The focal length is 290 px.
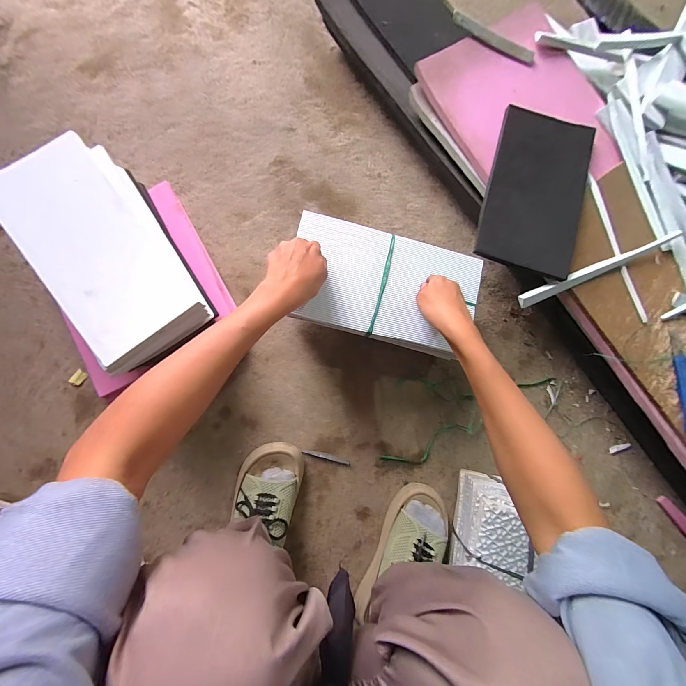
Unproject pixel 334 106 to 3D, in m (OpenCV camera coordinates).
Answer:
(-0.017, -0.484, 0.594)

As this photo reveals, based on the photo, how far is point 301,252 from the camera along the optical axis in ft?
1.131

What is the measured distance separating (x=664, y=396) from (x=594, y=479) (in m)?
0.193

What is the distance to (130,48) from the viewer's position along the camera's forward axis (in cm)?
58.8

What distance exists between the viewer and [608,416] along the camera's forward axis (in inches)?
21.89

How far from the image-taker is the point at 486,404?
0.295m

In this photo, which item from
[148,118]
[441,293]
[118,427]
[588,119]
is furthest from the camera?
[148,118]

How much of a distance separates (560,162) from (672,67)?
271 mm

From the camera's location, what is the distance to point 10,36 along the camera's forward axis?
22.66 inches

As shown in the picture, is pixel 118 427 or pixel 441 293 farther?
pixel 441 293

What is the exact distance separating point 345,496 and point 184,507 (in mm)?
282

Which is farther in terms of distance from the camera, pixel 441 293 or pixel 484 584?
pixel 441 293

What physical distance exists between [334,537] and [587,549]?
41.1 centimetres

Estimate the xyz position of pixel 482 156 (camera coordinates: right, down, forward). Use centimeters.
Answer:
(23.7, -31.7, 49.4)

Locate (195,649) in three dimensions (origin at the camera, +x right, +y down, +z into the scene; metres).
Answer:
(-0.075, 0.155, 0.147)

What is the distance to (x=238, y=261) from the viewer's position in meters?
0.550

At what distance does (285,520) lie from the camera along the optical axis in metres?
0.457

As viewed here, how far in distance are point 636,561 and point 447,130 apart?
60.5cm

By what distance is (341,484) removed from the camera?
20.76 inches

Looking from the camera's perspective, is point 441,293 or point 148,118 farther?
point 148,118

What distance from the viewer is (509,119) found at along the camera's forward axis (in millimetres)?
498

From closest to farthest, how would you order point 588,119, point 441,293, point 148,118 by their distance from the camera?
point 441,293 → point 588,119 → point 148,118

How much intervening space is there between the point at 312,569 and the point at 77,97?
1.001m
